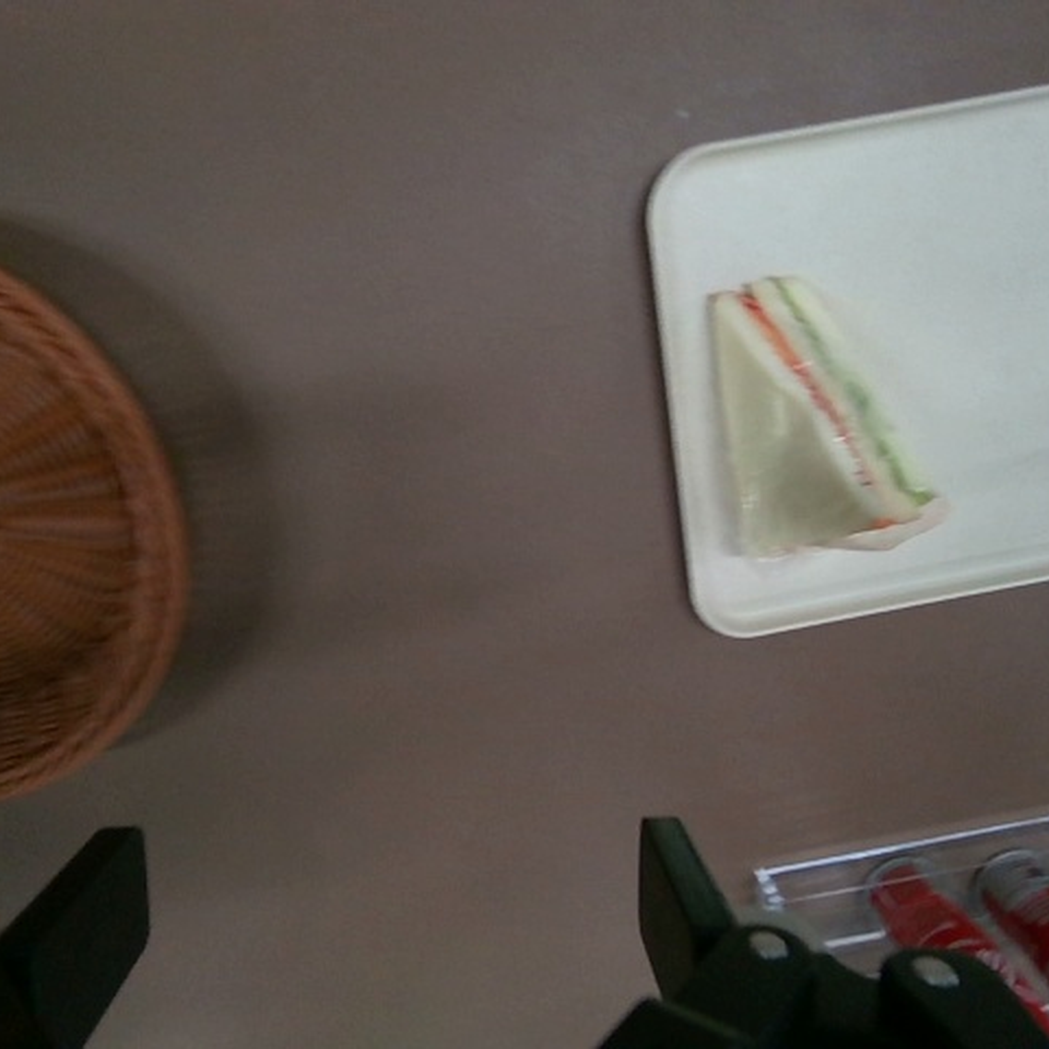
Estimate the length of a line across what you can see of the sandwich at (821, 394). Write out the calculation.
Physical size ≈ 13.9 cm
Edge pixels: (809, 287), (840, 547)
Size in pixels = √((840 - 809)² + (547 - 287)²) = 262 px
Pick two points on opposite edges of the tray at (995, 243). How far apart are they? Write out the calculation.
Physical size ≈ 26.9 cm
Edge pixels: (912, 110), (997, 588)
Size in pixels = √((997 - 912)² + (588 - 110)²) = 485 px
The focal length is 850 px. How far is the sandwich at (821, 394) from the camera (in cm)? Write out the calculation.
Distance = focal length · physical size / size in pixels = 850 · 13.9 / 262 = 45.1 cm
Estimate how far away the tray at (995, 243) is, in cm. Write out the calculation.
Distance = focal length · physical size / size in pixels = 850 · 26.9 / 485 = 47.1 cm
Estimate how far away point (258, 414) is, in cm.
43.9
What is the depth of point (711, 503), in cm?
47.0
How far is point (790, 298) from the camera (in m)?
0.437
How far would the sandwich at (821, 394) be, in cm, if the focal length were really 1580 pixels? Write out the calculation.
Distance = focal length · physical size / size in pixels = 1580 · 13.9 / 262 = 83.8 cm
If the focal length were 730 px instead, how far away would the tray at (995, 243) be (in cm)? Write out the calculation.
Distance = focal length · physical size / size in pixels = 730 · 26.9 / 485 = 40.5 cm
